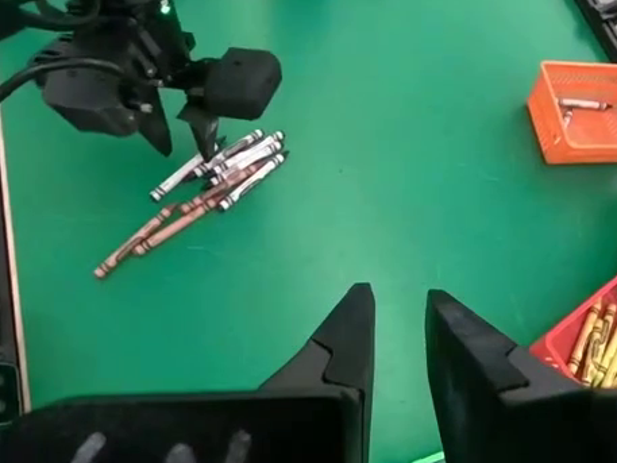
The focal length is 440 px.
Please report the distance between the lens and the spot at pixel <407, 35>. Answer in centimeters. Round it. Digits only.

53

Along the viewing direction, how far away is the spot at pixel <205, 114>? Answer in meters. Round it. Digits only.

0.38

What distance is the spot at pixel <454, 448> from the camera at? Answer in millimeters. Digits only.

78

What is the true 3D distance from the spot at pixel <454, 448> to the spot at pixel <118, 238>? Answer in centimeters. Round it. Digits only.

38

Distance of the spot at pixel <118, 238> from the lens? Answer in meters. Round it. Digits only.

0.41

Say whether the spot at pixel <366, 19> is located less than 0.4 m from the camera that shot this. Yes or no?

No.

